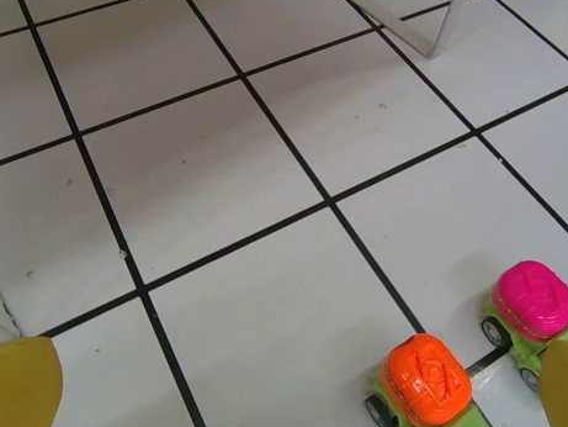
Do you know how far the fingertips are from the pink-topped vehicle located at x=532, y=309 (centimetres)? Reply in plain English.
The fingertips are 13 cm from the pink-topped vehicle located at x=532, y=309.

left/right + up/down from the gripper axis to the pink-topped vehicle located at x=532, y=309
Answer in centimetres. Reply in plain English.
The sideways and vertical offset from the gripper's axis to the pink-topped vehicle located at x=532, y=309 is 9 cm right and 5 cm down.

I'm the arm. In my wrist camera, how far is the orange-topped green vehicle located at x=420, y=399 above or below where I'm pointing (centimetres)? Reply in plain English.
Nudge it 7 cm down.

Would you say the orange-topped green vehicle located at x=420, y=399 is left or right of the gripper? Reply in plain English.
My answer: right.

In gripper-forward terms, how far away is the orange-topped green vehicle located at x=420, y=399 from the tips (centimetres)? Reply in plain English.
5 cm in the pointing direction.

